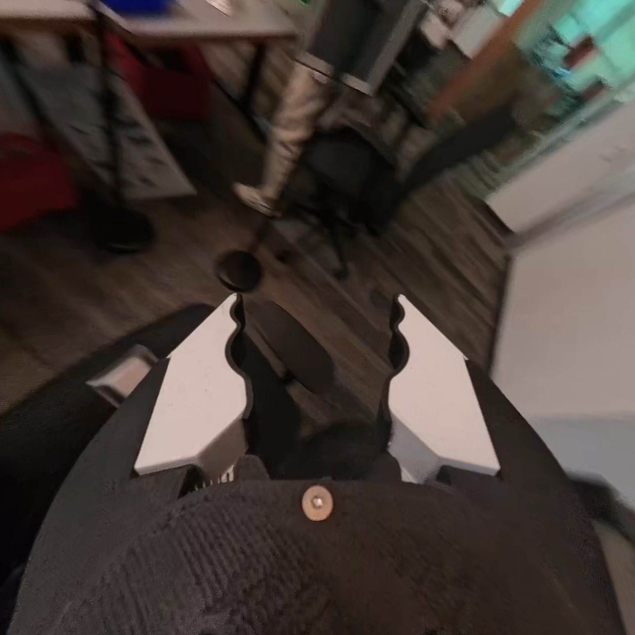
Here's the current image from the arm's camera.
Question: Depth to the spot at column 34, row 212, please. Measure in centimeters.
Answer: roughly 101.5 cm

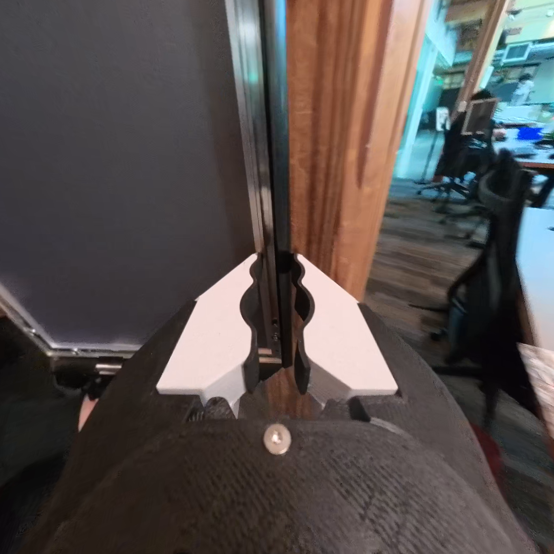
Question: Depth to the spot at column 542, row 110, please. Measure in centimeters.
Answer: roughly 371.5 cm

